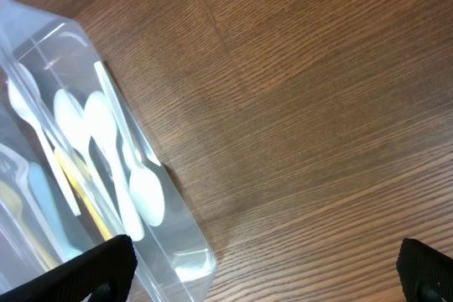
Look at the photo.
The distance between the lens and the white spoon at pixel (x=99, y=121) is twenty-seven centimetres.
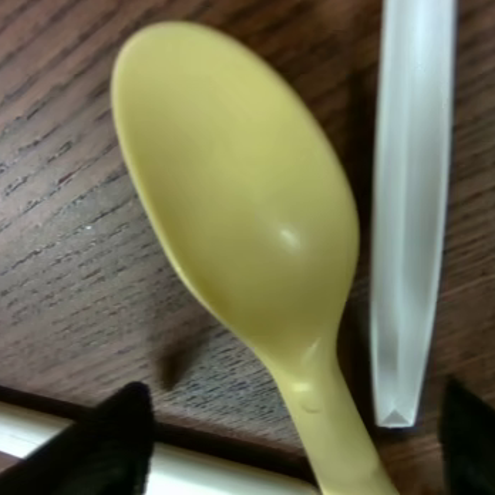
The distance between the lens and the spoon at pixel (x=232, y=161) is seven centimetres.
